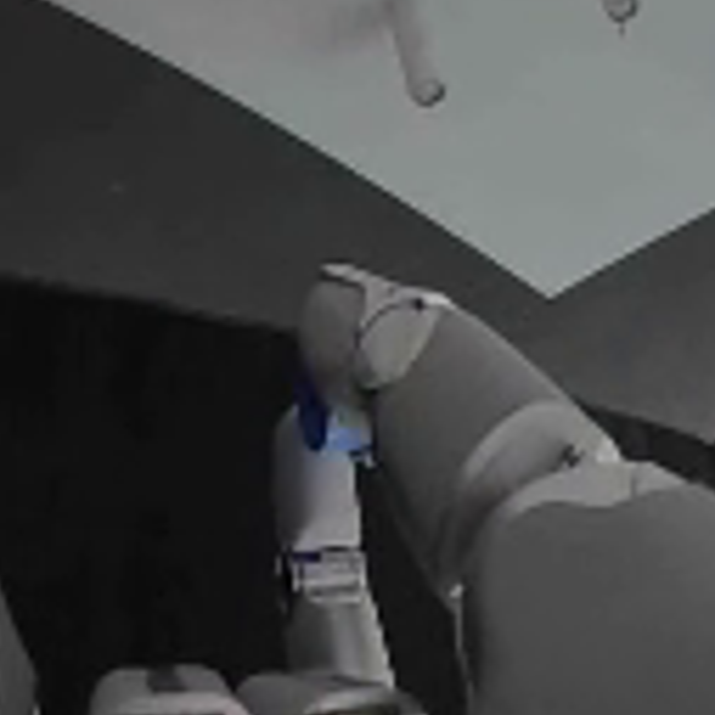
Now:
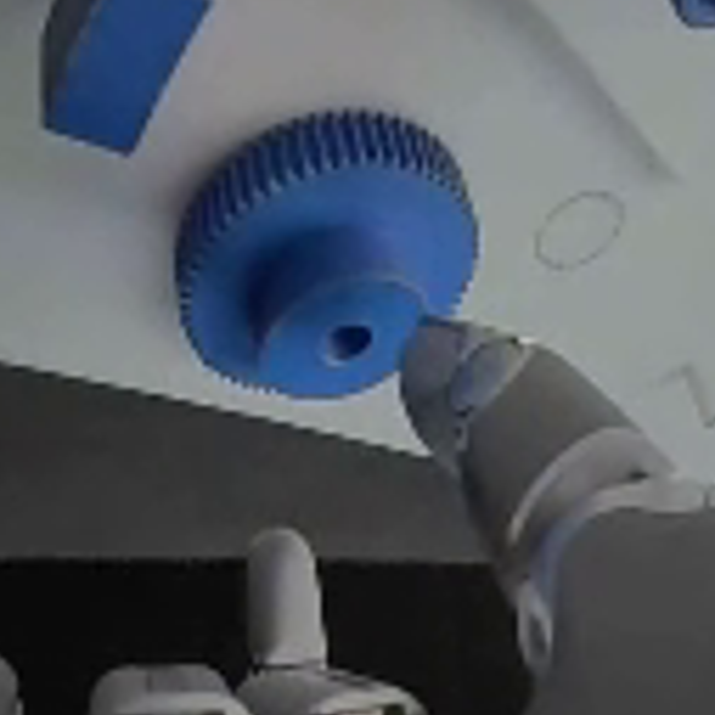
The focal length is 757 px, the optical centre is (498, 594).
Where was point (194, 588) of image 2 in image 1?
out of view
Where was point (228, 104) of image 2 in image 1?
out of view
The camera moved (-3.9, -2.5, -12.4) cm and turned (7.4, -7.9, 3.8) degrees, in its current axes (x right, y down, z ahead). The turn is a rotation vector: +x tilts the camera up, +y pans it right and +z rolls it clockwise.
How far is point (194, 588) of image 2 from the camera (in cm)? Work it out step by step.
Same point in image 1: out of view, so can't triangulate
Estimated depth: about 25.9 cm
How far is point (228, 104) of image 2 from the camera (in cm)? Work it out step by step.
Same point in image 1: out of view, so can't triangulate
Estimated depth: about 10.9 cm
